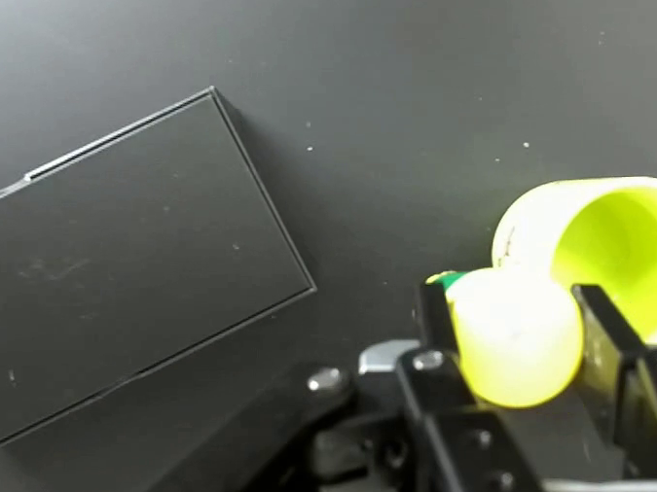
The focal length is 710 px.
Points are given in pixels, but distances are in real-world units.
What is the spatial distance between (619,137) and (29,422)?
338 mm

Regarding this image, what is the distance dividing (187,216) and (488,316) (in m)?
0.19

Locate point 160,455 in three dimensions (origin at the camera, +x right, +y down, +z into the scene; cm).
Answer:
(-9.4, 11.9, 41.1)

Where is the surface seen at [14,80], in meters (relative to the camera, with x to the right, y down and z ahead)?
(-0.164, -0.087, 0.391)

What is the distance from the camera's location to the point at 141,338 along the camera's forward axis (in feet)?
1.07

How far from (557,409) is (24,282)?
0.29m

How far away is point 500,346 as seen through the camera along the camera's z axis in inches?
6.20

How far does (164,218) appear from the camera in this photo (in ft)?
1.05

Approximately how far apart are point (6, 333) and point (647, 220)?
314mm

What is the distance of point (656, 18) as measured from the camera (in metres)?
0.39

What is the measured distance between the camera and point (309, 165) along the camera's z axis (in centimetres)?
39.7

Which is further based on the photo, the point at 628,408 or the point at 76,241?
the point at 76,241

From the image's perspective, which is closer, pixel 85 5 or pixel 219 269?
pixel 219 269

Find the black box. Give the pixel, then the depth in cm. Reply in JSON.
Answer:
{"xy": [58, 289], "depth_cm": 32.3}

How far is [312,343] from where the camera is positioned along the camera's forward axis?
1.334 feet

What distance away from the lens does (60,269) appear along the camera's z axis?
1.057ft

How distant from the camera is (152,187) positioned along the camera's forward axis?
12.59 inches

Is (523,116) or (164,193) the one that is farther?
(523,116)
